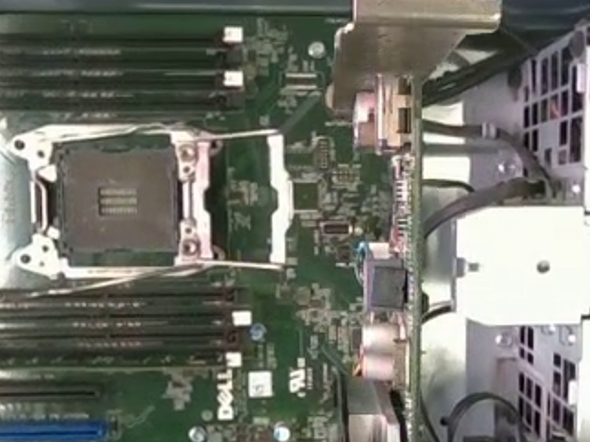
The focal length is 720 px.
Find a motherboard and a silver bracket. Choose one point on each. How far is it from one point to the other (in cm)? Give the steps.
Motherboard: pixel (86, 322), depth ≈ 36.0 cm
Silver bracket: pixel (537, 263), depth ≈ 29.3 cm
Offset in the image plane ≈ 21.0 cm
Depth offset = 36.0 - 29.3 = 6.7 cm
Total distance = √(offset in the image plane² + depth offset²) = √(21.0² + 6.7²) = 22.0 cm
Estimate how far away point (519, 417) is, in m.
0.376
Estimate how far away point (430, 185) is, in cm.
35.7
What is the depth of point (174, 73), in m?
0.351
